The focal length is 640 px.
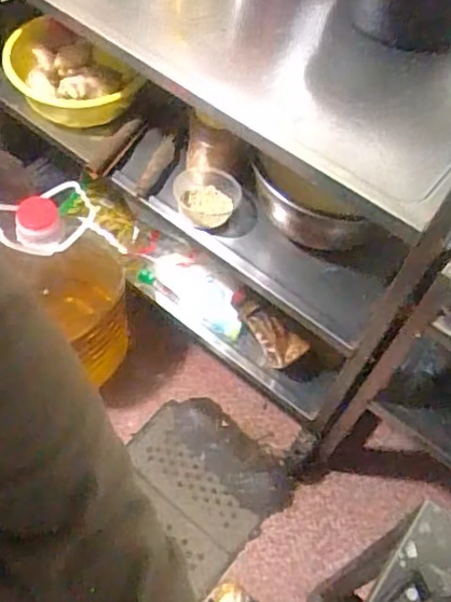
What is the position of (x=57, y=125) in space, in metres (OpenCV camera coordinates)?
(-0.313, -0.327, 1.167)

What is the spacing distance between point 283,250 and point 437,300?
323 mm

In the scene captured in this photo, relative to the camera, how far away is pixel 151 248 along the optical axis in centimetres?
138.5

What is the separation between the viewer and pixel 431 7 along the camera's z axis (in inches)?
35.87

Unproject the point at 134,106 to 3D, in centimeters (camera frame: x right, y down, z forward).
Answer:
(-16.4, -34.9, 112.7)

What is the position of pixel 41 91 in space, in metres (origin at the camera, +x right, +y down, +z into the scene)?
(-0.335, -0.382, 1.135)

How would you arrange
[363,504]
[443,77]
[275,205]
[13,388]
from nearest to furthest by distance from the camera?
1. [13,388]
2. [443,77]
3. [275,205]
4. [363,504]

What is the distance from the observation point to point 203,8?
1.089m

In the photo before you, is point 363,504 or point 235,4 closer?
point 235,4

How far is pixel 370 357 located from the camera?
97.7 centimetres

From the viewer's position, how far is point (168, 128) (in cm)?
117.1

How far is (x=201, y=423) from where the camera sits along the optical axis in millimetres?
1420

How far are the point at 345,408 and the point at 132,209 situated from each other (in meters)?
0.615

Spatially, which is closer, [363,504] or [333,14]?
[333,14]

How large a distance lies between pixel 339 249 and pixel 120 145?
1.512 feet

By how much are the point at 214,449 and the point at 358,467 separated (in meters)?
0.319

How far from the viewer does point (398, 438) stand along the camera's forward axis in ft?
4.531

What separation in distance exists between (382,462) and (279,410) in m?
0.243

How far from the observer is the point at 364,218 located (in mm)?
956

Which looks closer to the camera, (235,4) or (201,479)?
(235,4)

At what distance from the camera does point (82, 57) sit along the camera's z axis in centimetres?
116.5

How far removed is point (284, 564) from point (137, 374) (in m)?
0.505

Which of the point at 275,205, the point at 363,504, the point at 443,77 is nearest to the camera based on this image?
the point at 443,77
